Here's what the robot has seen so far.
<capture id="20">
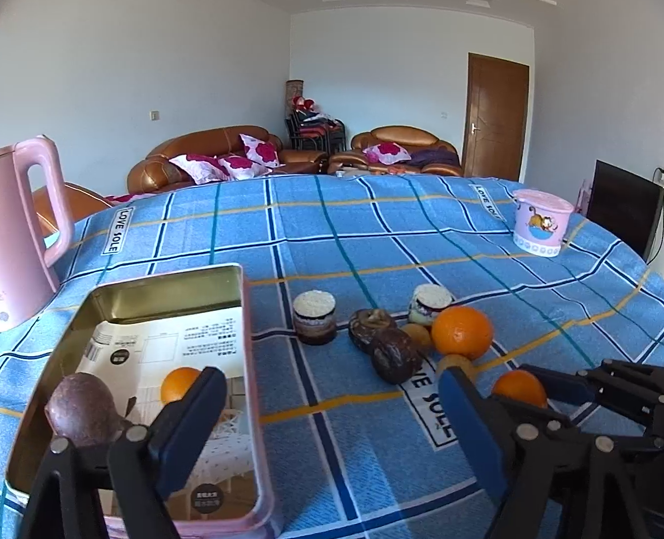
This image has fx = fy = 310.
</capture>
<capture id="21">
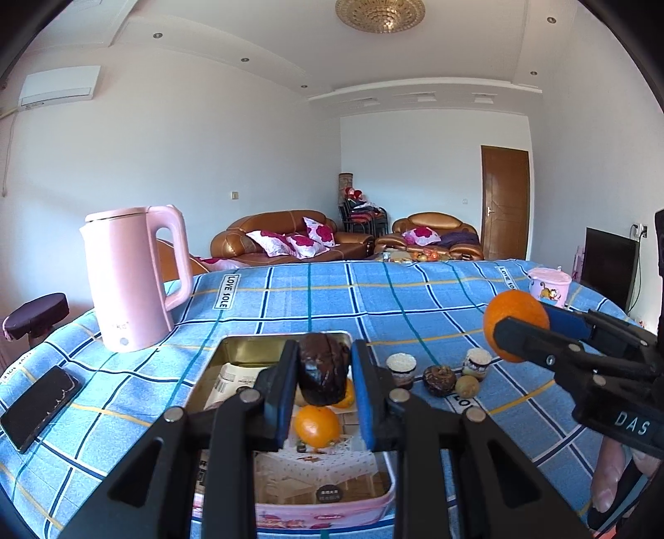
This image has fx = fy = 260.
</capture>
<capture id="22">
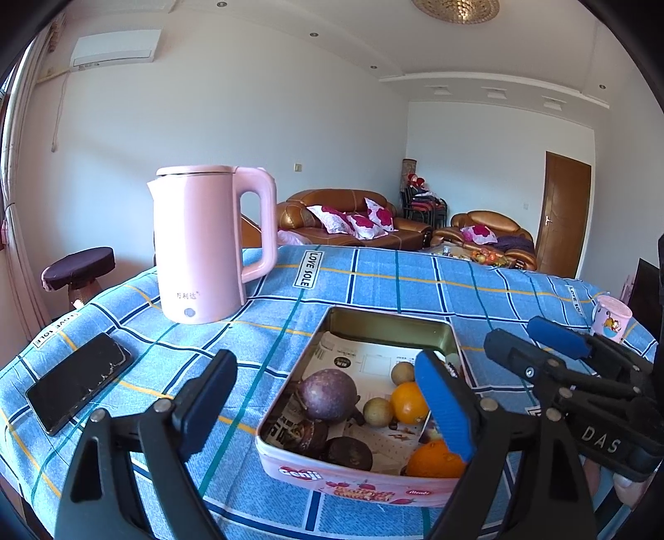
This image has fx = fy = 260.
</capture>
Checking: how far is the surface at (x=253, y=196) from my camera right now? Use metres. It's roughly 2.39 m from the lens.
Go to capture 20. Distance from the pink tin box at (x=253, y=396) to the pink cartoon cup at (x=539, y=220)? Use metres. About 0.44 m apart.
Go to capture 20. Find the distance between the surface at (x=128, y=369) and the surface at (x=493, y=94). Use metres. ~4.60 m
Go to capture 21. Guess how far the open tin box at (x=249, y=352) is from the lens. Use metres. Roughly 0.29 m from the viewpoint.
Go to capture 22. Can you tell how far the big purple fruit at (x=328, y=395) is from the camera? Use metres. Approximately 0.18 m.
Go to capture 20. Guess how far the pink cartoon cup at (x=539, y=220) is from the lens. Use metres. 0.37 m from the camera.
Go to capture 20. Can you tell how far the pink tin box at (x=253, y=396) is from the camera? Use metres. It's about 0.14 m away.
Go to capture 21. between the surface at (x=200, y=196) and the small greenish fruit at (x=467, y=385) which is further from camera The surface at (x=200, y=196) is more distant.
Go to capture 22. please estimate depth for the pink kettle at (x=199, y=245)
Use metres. Roughly 0.30 m.
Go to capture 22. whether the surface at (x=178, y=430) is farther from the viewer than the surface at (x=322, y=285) nope
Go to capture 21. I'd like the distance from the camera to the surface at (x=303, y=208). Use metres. Looks like 3.72 m.
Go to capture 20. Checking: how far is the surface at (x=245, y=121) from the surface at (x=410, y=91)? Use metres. 2.25 m
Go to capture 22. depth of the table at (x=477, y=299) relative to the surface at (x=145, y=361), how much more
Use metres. Looks like 0.16 m.
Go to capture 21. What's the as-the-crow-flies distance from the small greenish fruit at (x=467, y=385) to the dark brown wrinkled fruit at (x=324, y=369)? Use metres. About 0.20 m, straight-line.
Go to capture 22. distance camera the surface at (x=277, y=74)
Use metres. Depth: 2.01 m.
